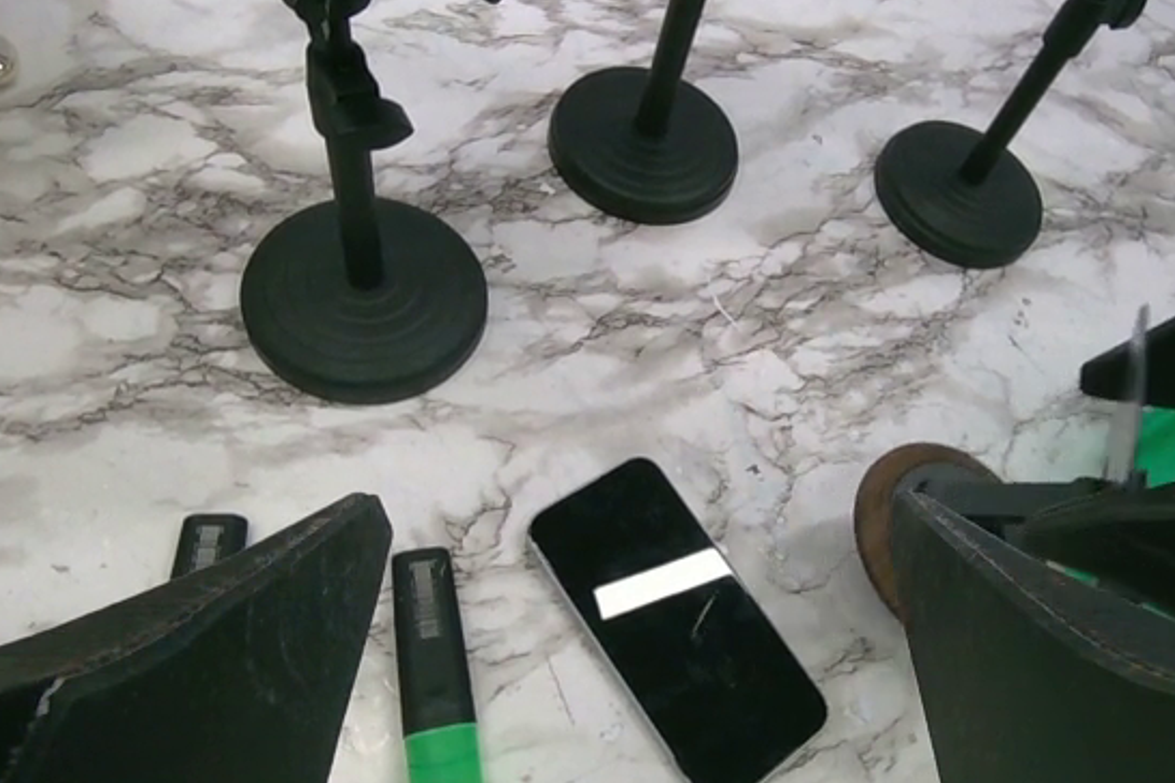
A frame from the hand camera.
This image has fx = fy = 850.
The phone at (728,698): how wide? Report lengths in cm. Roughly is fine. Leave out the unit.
7
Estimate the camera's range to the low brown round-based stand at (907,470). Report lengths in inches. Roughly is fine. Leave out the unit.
14
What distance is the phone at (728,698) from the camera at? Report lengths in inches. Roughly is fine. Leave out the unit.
14
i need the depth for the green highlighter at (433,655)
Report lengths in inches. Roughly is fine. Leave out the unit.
13
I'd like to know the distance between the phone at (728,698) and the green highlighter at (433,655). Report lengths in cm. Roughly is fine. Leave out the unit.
12
